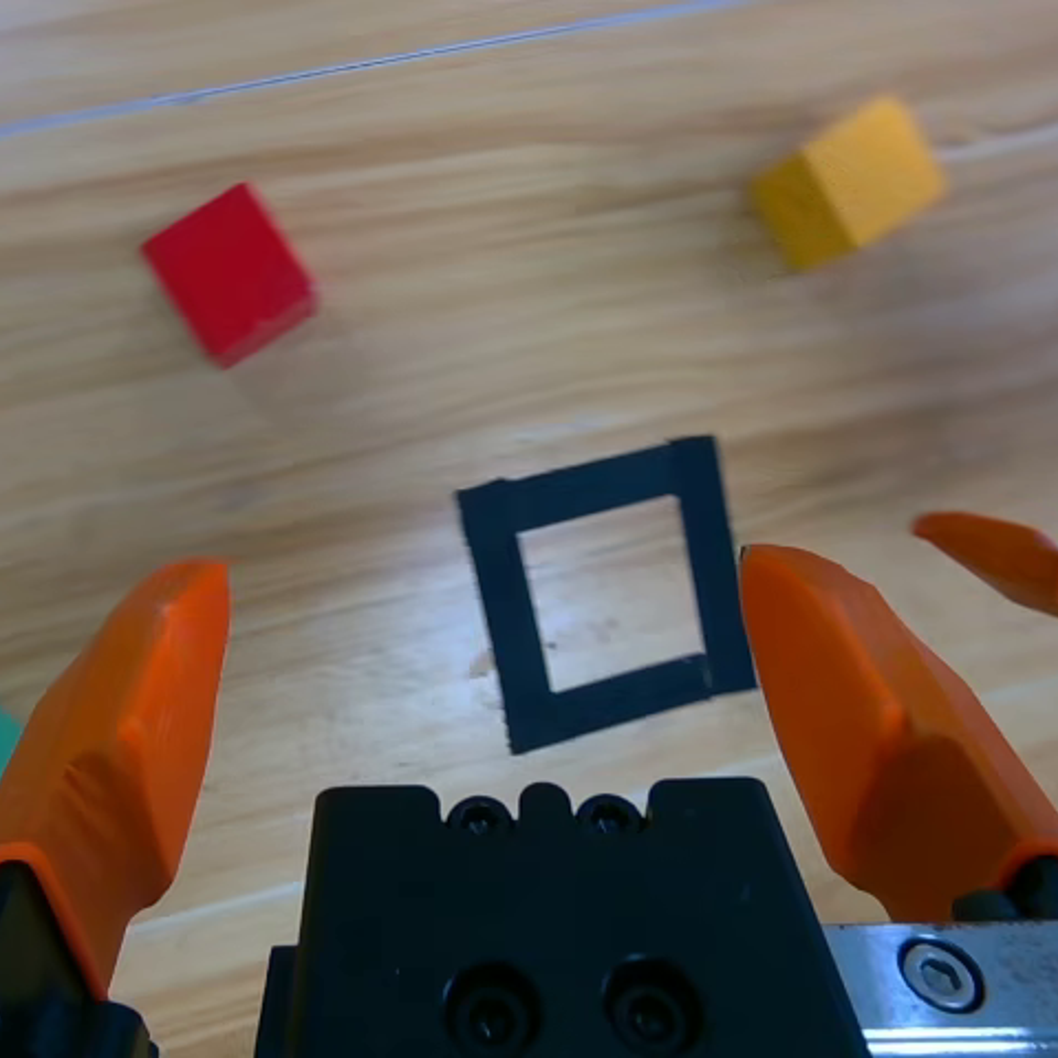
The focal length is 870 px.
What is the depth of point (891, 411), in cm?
33.7
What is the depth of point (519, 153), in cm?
31.1
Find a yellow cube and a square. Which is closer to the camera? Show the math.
Yellow cube: at (867, 175), depth ≈ 28.5 cm
Square: at (505, 508), depth ≈ 32.2 cm
Compare the depths: 28.5 < 32.2
Answer: yellow cube
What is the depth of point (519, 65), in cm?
30.8
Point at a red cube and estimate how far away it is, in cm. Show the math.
Location: (230, 274)
Endpoints: (178, 310), (286, 241)
Size in pixels = √((286 - 178)² + (310 - 241)²) = 128 px
Physical size ≈ 3.9 cm
Depth = focal length × physical size / size in pixels = 870 × 3.9 / 128 = 26.5 cm
